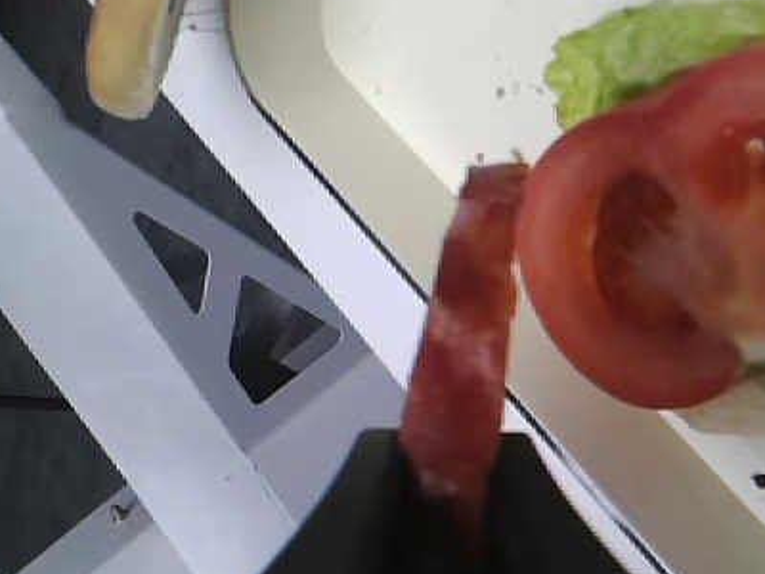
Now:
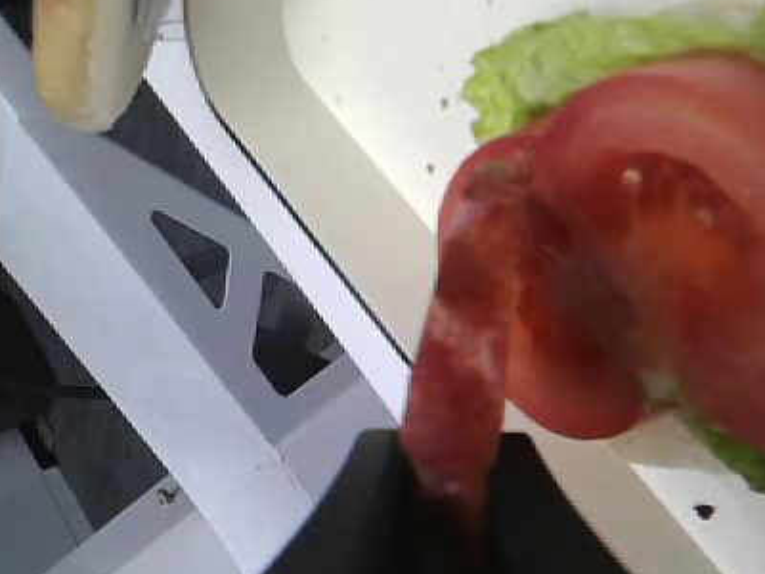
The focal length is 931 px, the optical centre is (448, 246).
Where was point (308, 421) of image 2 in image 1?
[278, 430]
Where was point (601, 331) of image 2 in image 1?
[695, 301]
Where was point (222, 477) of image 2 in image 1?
[188, 489]
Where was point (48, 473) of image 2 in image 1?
out of view
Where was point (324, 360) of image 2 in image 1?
[290, 369]
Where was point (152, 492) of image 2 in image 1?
[103, 509]
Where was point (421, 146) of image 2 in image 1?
[471, 136]
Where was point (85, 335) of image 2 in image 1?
[52, 342]
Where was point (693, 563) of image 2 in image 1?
[750, 532]
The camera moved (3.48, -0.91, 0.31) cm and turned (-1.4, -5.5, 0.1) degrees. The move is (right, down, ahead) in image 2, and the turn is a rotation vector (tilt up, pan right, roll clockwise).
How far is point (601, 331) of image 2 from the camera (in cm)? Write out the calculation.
In image 1: (695, 301)
Lens distortion: small
With the camera's turn undone = (695, 301) rotated by (1.4, 5.5, -0.1) degrees = (793, 279)
Parallax in x = 793 - 601 = 192 px
Pixels from centre = 793 - 448 = 345 px
Depth = (focal length × move right - pixels from centre × move ahead) / parallax = (931 × 3.48 - 345 × 0.31) / 192 = (3239.88 - 106.95) / 192 = 3132.93 / 192 = 16.3 cm
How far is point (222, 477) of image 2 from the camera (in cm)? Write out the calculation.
In image 1: (188, 489)
Lens distortion: small
With the camera's turn undone = (188, 489) rotated by (1.4, 5.5, -0.1) degrees = (284, 460)
Parallax in x = 284 - 222 = 62 px
Pixels from centre = 284 - 448 = -164 px
Depth = (focal length × move right - pixels from centre × move ahead) / parallax = (931 × 3.48 - (-164) × 0.31) / 62 = (3239.88 - (-50.84)) / 62 = 3290.72 / 62 = 53.1 cm
